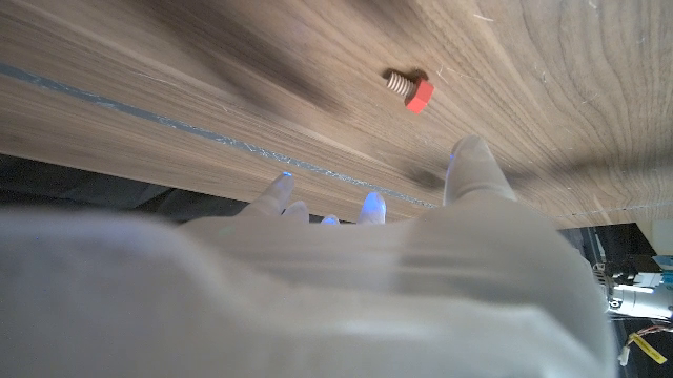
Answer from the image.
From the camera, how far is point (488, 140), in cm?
roughly 27.2 centimetres
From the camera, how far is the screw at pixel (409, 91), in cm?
roughly 18.5 centimetres
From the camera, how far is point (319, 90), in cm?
roughly 20.4 centimetres
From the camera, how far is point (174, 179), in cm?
roughly 41.2 centimetres
